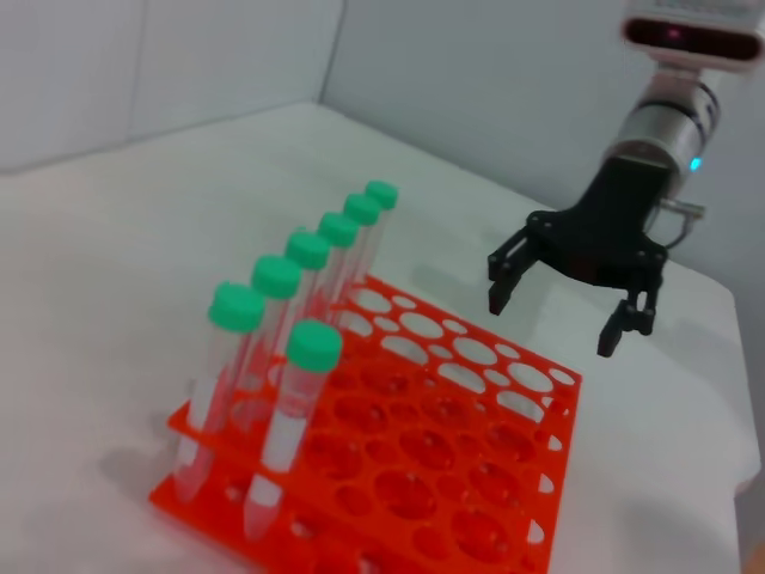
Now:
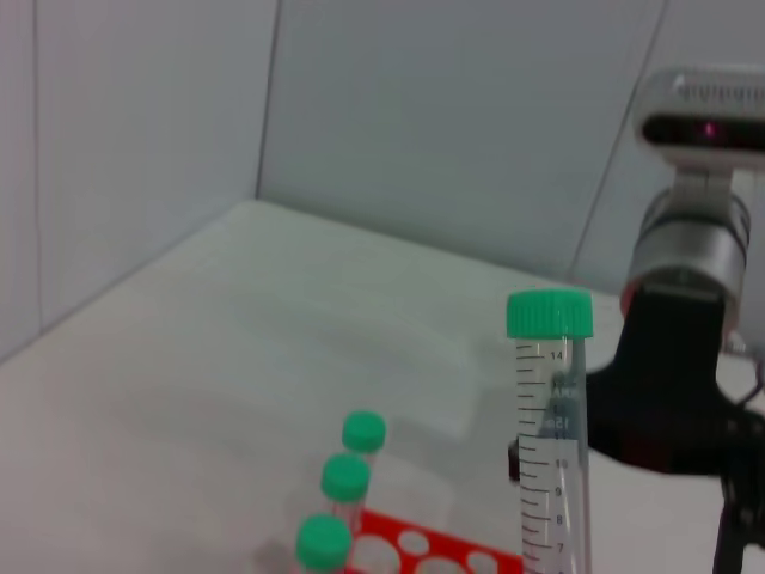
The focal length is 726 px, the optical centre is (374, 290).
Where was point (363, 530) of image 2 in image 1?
[367, 285]
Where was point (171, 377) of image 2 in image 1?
[227, 194]
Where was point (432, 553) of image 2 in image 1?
[417, 310]
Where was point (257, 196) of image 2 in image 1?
[320, 101]
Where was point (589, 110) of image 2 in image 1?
[629, 61]
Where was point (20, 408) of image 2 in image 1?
[106, 182]
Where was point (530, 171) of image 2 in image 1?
[567, 111]
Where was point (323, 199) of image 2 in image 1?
[378, 113]
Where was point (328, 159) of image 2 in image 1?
[388, 76]
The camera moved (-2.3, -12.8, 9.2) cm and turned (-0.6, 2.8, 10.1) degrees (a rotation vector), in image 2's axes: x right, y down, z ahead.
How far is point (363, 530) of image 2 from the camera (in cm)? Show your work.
Same point in image 1: (367, 285)
Lens distortion: small
With the camera's turn undone = (367, 285) rotated by (0.6, -2.8, -10.1) degrees = (330, 282)
Disparity in y = 282 - 530 = -248 px
Pixels from centre = 282 - 290 = -8 px
Depth = (focal length * move down - pixels from centre * move ahead) / disparity = (726 * (-12.8) - (-8) * 9.2) / (-248) = (-9292.8 - (-73.6)) / (-248) = -9219.2 / (-248) = 37.2 cm
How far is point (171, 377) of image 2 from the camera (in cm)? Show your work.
Same point in image 1: (227, 194)
Lens distortion: small
With the camera's turn undone = (227, 194) rotated by (0.6, -2.8, -10.1) degrees = (174, 216)
Disparity in y = 216 - 377 = -161 px
Pixels from centre = 216 - 290 = -74 px
Depth = (focal length * move down - pixels from centre * move ahead) / disparity = (726 * (-12.8) - (-74) * 9.2) / (-161) = (-9292.8 - (-680.8)) / (-161) = -8612 / (-161) = 53.5 cm
